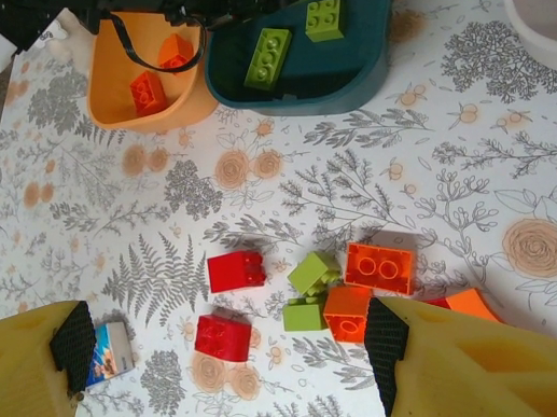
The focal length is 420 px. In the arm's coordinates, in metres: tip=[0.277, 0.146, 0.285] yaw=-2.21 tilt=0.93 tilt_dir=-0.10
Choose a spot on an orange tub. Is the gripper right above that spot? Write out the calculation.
Orange tub: pixel (192, 101)
Going straight down, the gripper lands at: (437, 299)
Gap right in the picture ~ -0.184 m
Gap up in the picture ~ 0.189 m
Picture right, in the arm's axes = (cos(yaw), sin(yaw)) = (cos(-2.21), sin(-2.21)) = (-0.597, -0.803)
Picture up, in the arm's axes = (-sin(yaw), cos(yaw)) = (0.803, -0.597)
Move = gap right * picture right + gap up * picture up = -0.184 * (-0.597, -0.803) + 0.189 * (0.803, -0.597) = (0.262, 0.035) m
New position = tip + move = (0.277, 0.146) + (0.262, 0.035) = (0.539, 0.181) m
Length of the move = sqrt(0.262**2 + 0.035**2) = 0.264 m
Lined up (within 0.02 m)? 0.264 >= 0.02, so no
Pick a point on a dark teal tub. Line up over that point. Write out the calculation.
Dark teal tub: pixel (333, 77)
Going straight down, the gripper lands at: (437, 299)
Gap right in the picture ~ -0.056 m
Gap up in the picture ~ 0.196 m
Picture right, in the arm's axes = (cos(yaw), sin(yaw)) = (cos(-2.21), sin(-2.21)) = (-0.597, -0.803)
Picture up, in the arm's axes = (-sin(yaw), cos(yaw)) = (0.803, -0.597)
Move = gap right * picture right + gap up * picture up = -0.056 * (-0.597, -0.803) + 0.196 * (0.803, -0.597) = (0.191, -0.072) m
New position = tip + move = (0.277, 0.146) + (0.191, -0.072) = (0.468, 0.074) m
Length of the move = sqrt(0.191**2 + (-0.072)**2) = 0.204 m
Lined up before moving (within 0.02 m)? 0.204 >= 0.02, so no
